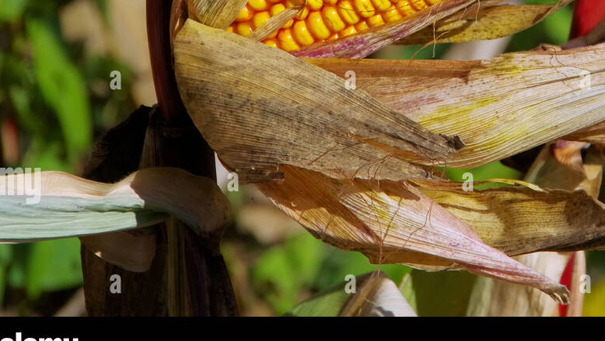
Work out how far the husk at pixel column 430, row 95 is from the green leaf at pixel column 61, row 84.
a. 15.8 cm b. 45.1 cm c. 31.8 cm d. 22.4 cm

c

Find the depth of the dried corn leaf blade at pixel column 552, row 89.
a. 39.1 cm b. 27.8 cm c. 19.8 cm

a

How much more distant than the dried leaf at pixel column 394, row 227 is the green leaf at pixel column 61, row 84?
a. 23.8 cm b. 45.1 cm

a

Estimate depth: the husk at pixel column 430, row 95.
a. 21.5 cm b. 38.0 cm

b

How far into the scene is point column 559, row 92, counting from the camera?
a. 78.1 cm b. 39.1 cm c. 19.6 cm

b

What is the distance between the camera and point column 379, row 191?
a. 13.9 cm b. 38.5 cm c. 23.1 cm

b

